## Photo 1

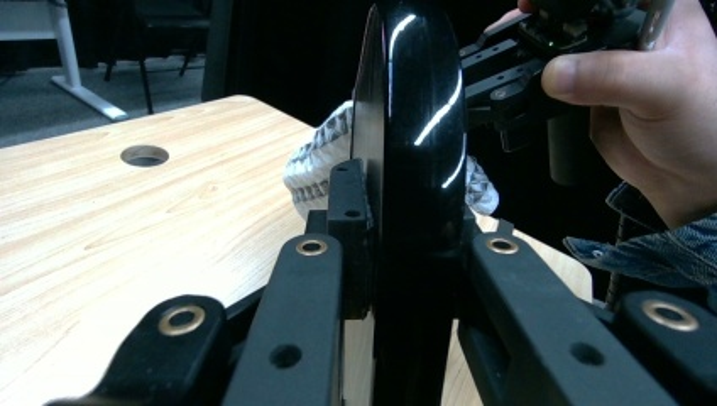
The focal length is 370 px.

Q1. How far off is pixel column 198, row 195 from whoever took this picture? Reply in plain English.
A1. The distance between the camera and pixel column 198, row 195 comes out to 39.6 cm.

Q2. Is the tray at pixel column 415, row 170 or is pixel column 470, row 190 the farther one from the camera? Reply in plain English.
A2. From the camera's viewpoint, the farther of the tray at pixel column 415, row 170 and pixel column 470, row 190 is pixel column 470, row 190.

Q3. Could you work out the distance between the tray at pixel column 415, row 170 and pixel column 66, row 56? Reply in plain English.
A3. Straight-line distance, the tray at pixel column 415, row 170 to pixel column 66, row 56: 219.0 cm.

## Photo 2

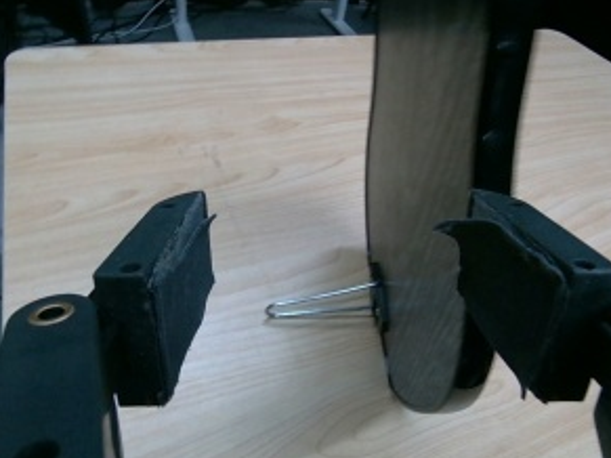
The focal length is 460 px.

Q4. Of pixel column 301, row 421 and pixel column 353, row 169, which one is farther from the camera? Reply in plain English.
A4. Looking at pixel column 353, row 169 and pixel column 301, row 421, the one further back is pixel column 353, row 169.

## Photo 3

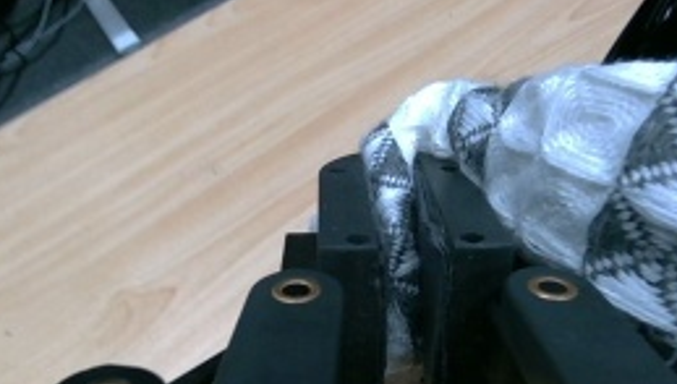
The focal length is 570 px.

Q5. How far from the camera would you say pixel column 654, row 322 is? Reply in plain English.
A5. From the viewpoint of this photo, pixel column 654, row 322 is 7.8 cm away.

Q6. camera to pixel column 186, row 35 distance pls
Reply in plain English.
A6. The image puts pixel column 186, row 35 at a depth of 37.3 cm.

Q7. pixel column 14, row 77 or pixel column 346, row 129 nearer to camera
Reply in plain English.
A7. Of pixel column 14, row 77 and pixel column 346, row 129, the one in front from the camera's view is pixel column 346, row 129.

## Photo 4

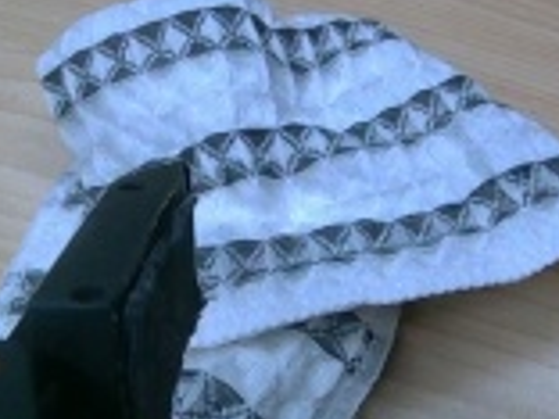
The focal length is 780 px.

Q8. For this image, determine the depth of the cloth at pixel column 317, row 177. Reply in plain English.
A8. The image puts the cloth at pixel column 317, row 177 at a depth of 19.4 cm.

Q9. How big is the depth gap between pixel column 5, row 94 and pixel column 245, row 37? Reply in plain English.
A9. The difference in camera distance, pixel column 5, row 94 minus pixel column 245, row 37, is 5.1 cm.

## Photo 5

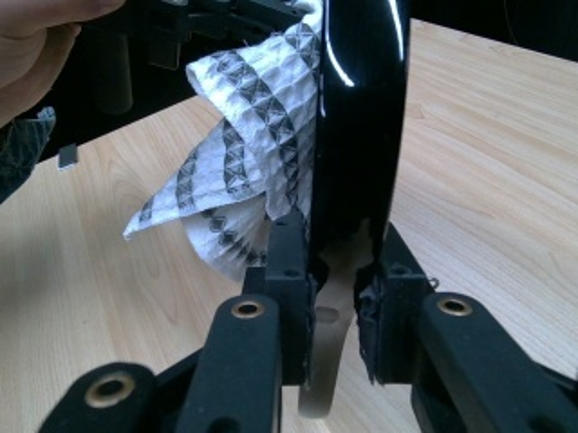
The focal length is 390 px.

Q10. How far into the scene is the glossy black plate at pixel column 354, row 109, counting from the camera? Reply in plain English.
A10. Judging by eye, the glossy black plate at pixel column 354, row 109 is 6.7 cm from the camera.

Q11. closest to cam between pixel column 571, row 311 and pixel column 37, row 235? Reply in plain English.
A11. Of pixel column 571, row 311 and pixel column 37, row 235, the one in front from the camera's view is pixel column 571, row 311.

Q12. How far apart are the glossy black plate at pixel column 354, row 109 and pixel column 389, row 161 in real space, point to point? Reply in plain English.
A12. Going straight from the glossy black plate at pixel column 354, row 109 to pixel column 389, row 161 covers 1.1 cm.

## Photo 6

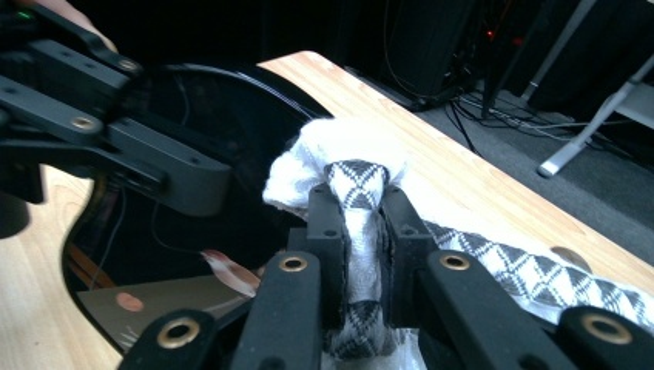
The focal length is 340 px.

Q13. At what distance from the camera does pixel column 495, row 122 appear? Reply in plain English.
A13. The camera is separated from pixel column 495, row 122 by 182.9 cm.

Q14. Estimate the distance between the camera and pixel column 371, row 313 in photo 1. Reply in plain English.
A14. The distance between the camera and pixel column 371, row 313 in photo 1 comes out to 8.2 cm.

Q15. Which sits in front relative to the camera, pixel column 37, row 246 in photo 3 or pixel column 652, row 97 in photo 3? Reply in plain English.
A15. Looking at pixel column 37, row 246 in photo 3 and pixel column 652, row 97 in photo 3, the camera sits closer to pixel column 652, row 97 in photo 3.

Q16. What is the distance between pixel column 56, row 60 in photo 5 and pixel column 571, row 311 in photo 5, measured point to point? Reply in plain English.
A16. The distance separating pixel column 56, row 60 in photo 5 and pixel column 571, row 311 in photo 5 is roughly 32.8 cm.

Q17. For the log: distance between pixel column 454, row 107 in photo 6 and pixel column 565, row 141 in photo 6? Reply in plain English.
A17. Measured in 3D, the distance from pixel column 454, row 107 in photo 6 to pixel column 565, row 141 in photo 6 is 60.8 cm.

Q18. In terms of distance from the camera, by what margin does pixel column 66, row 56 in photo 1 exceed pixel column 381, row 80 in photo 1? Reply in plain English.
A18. The camera's distance to pixel column 66, row 56 in photo 1 is greater than its distance to pixel column 381, row 80 in photo 1 by 158.9 cm.

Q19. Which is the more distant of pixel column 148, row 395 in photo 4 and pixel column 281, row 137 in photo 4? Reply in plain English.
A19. Ranking pixel column 148, row 395 in photo 4 and pixel column 281, row 137 in photo 4 by depth, the farther comes out as pixel column 281, row 137 in photo 4.

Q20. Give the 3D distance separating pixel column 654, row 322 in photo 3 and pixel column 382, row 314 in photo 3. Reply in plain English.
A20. distance from pixel column 654, row 322 in photo 3 to pixel column 382, row 314 in photo 3 is roughly 3.8 cm

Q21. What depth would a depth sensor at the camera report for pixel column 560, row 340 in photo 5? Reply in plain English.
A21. The depth of pixel column 560, row 340 in photo 5 is 21.3 cm.

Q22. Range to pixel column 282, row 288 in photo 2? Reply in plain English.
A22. Looking through the camera, pixel column 282, row 288 in photo 2 is about 30.8 cm away.

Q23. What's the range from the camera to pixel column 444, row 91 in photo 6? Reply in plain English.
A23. Relative to the camera, pixel column 444, row 91 in photo 6 sits at a depth of 174.3 cm.

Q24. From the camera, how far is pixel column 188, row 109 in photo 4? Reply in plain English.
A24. Pixel column 188, row 109 in photo 4 appears at a camera distance of 19.9 cm.

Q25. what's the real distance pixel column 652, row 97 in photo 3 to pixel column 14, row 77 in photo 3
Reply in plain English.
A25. As the crow flies, pixel column 652, row 97 in photo 3 to pixel column 14, row 77 in photo 3 is 186.2 cm.

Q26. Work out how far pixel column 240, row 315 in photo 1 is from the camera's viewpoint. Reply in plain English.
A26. Looking through the camera, pixel column 240, row 315 in photo 1 is about 7.0 cm away.

